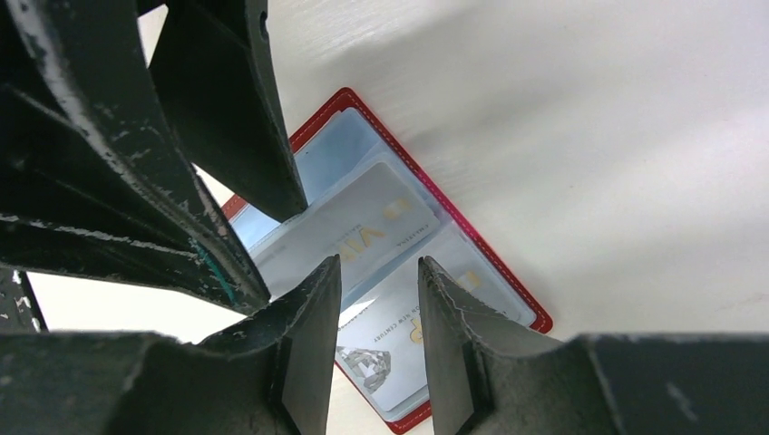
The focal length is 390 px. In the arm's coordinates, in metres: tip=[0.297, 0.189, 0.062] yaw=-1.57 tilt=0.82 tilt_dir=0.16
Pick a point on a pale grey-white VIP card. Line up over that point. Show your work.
Pale grey-white VIP card: pixel (374, 219)
Spot straight below the gripper: (395, 245)
Gap right in the image ≈ -0.011 m
Gap up in the image ≈ 0.013 m
Image right, in the arm's axes = (cos(yaw), sin(yaw)) = (cos(-1.57), sin(-1.57)) = (0.001, -1.000)
Image up, in the arm's axes = (-sin(yaw), cos(yaw)) = (1.000, 0.001)
Move = gap right × image right + gap up × image up = -0.011 × (0.001, -1.000) + 0.013 × (1.000, 0.001) = (0.013, 0.011) m
Goal = tip + move = (0.297, 0.189) + (0.013, 0.011) = (0.310, 0.200) m
Length of the move = √(0.013² + 0.011²) = 0.017 m
Already lined up (within 0.02 m)? 0.017 < 0.02, so yes
